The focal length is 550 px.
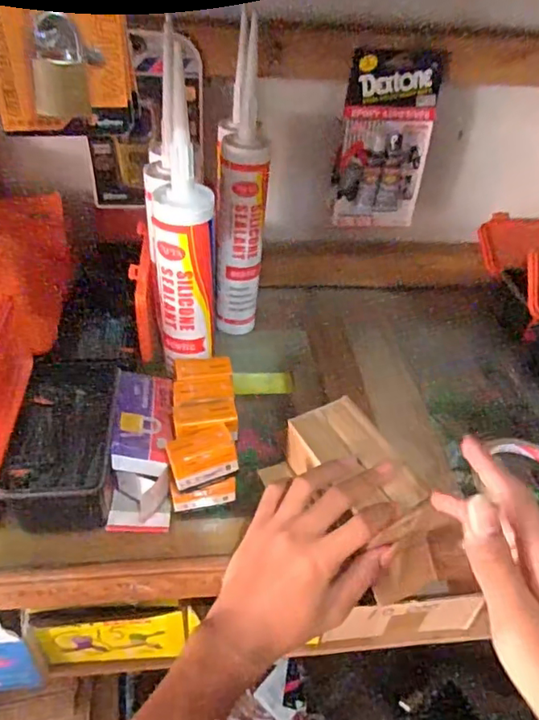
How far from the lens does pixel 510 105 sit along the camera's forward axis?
63.0 centimetres

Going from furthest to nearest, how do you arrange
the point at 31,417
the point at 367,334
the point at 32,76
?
1. the point at 367,334
2. the point at 31,417
3. the point at 32,76

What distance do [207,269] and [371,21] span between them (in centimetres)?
33.0

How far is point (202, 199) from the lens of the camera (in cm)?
42.5

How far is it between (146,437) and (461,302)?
1.493 ft

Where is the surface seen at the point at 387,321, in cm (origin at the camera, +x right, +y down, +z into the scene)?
(16.1, -5.3, 75.0)

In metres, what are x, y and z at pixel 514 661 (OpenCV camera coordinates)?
(0.120, 0.148, 0.267)

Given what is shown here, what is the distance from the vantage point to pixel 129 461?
1.418ft

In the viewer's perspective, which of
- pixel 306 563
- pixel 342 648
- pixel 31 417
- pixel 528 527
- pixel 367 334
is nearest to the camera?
pixel 528 527

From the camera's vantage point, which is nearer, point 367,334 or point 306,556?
point 306,556

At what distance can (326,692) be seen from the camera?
2.450ft

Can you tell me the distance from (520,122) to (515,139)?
0.074ft

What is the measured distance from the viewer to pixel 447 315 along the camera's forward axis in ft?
2.342

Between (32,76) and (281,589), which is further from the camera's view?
(281,589)

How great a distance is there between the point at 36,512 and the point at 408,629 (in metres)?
0.454

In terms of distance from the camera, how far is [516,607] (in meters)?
0.269

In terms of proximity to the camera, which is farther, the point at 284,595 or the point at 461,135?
the point at 461,135

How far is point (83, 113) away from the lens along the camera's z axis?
26.7 centimetres

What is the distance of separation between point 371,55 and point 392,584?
1.605 feet

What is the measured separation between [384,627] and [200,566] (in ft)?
1.050

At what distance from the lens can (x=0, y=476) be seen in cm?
39.9

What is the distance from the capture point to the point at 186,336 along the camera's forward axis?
1.593ft

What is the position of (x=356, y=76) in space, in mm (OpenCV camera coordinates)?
(88, -285, 556)
